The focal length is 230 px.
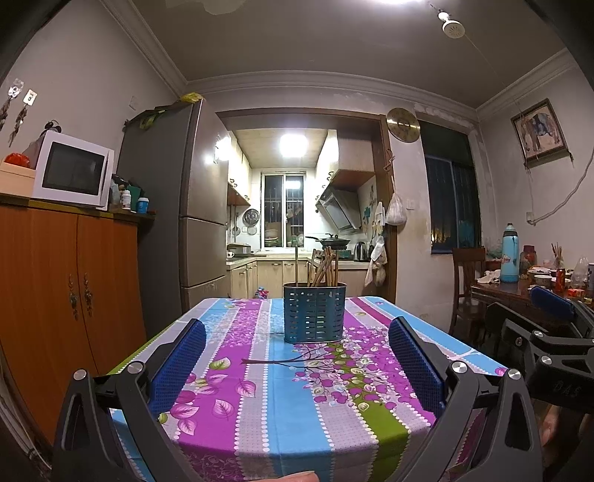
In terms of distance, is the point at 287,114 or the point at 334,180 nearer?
the point at 287,114

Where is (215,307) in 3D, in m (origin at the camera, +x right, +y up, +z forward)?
(-0.301, -0.205, 0.798)

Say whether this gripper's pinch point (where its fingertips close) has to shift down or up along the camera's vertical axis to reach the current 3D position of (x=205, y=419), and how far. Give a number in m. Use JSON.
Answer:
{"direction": "down", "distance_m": 0.196}

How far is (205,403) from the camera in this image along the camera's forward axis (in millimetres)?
272

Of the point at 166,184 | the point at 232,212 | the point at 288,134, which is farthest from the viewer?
the point at 232,212

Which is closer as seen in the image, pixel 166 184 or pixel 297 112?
pixel 166 184

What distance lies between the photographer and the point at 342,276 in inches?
77.70

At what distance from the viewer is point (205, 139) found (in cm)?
111.6

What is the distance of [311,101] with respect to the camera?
1666 millimetres

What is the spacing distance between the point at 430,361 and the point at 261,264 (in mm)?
3405

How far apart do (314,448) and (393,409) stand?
133 mm

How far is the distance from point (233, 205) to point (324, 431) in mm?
3809

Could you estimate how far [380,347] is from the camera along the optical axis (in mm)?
473

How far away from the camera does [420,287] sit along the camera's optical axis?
67.81 inches

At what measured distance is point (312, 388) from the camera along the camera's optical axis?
13.12 inches

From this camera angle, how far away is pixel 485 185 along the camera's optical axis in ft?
5.81

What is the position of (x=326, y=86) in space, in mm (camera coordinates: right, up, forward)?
(278, 1500, 1656)

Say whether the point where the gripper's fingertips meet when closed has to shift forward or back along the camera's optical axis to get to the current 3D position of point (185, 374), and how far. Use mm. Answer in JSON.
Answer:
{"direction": "back", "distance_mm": 44}

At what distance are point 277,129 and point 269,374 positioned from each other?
2.67 meters

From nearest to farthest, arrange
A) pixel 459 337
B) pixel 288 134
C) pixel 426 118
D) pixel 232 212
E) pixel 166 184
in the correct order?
pixel 166 184 < pixel 459 337 < pixel 426 118 < pixel 288 134 < pixel 232 212

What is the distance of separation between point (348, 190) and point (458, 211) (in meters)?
1.31

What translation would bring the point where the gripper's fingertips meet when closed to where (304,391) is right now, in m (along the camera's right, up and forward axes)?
(0.015, -0.191, 0.193)

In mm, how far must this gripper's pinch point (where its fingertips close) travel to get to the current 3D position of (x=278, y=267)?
3313

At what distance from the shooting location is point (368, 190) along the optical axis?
228.1 centimetres

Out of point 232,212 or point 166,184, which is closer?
point 166,184

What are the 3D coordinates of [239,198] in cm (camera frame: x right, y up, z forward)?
(-82.3, 78.3, 321.0)

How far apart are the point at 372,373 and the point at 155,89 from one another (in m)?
2.18
